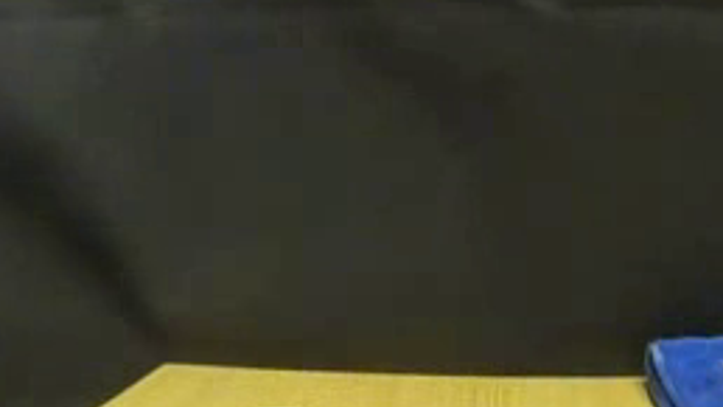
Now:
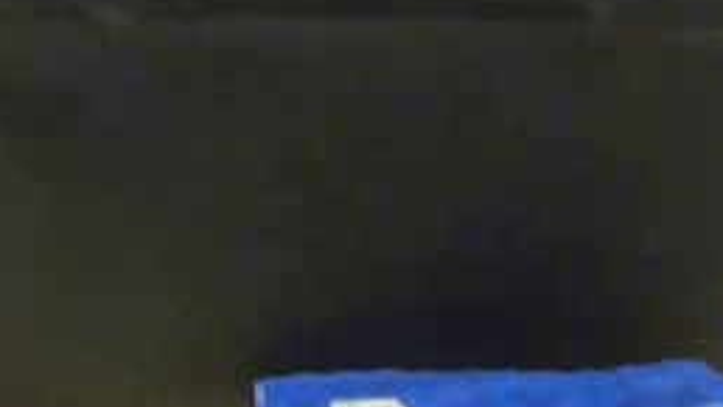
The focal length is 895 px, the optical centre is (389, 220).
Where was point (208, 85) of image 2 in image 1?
[630, 70]
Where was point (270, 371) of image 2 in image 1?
[661, 334]
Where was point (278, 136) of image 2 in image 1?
[692, 119]
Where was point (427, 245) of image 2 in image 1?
out of view
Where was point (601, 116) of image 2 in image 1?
out of view
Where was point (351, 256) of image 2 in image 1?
out of view
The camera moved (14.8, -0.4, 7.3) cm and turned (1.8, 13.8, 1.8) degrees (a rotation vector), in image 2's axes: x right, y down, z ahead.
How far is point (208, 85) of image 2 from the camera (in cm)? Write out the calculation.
Same point in image 1: (630, 70)
Lens distortion: too large to triangulate
Depth: about 63.2 cm
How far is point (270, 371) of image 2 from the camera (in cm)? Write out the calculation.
Same point in image 1: (661, 334)
Lens distortion: too large to triangulate
Depth: about 68.3 cm
